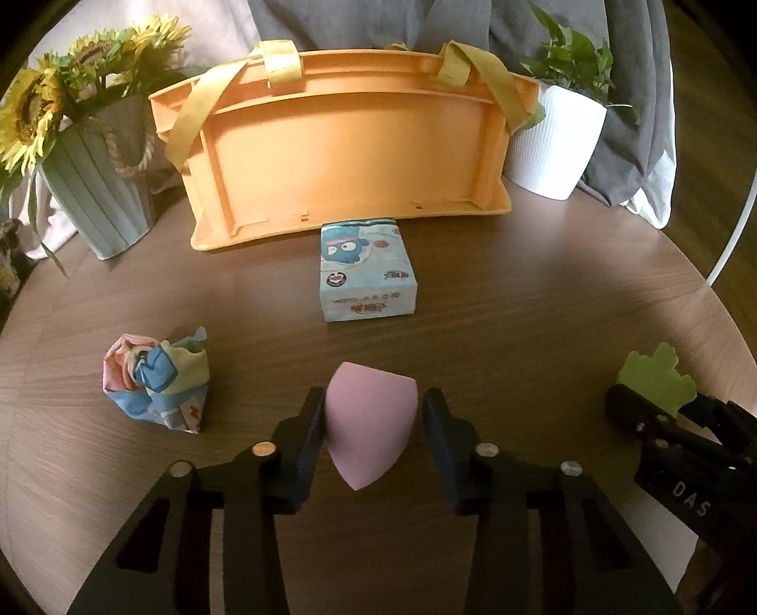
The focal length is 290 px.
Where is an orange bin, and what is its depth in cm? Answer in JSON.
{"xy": [366, 135], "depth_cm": 17.0}
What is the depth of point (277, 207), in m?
0.200
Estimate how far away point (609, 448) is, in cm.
10.9
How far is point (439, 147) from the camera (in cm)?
18.7
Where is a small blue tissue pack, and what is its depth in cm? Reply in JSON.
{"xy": [366, 272], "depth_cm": 15.2}
